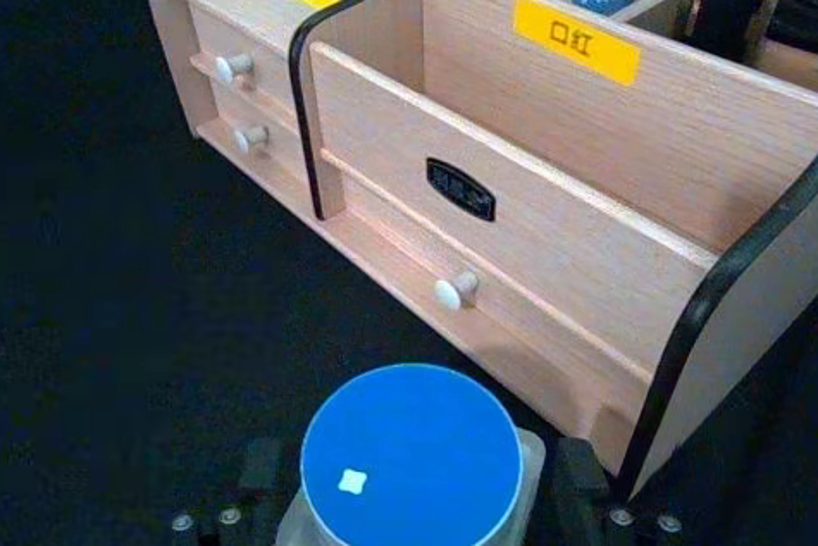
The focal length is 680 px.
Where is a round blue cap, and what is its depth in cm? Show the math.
Location: (410, 452)
Edge pixels: (302, 465), (520, 465)
Span in the image = 520 − 302 = 218 px
True span ≈ 5.2 cm
Depth = focal length × true span ÷ span in the image = 680 × 5.2 ÷ 218 = 16.2 cm
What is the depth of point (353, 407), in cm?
17.2
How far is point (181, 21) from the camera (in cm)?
32.2
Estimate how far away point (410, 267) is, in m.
0.28
